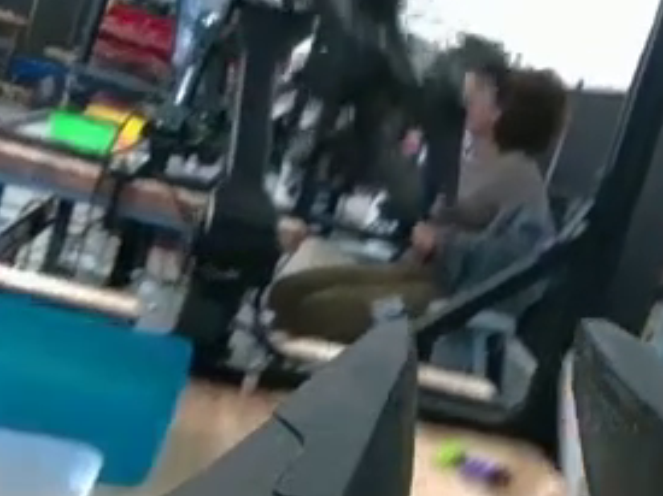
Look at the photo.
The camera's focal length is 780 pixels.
Prompt: What depth would a depth sensor at the camera report for the surface at <184, 335>?
Response: 30.0 inches

Prompt: Would the surface at <543, 379> be farther from the viewpoint than the surface at <102, 174>? True or false?
Response: False

Prompt: So which is further, the surface at <302, 290> or the surface at <420, 359>?
Response: The surface at <302, 290>

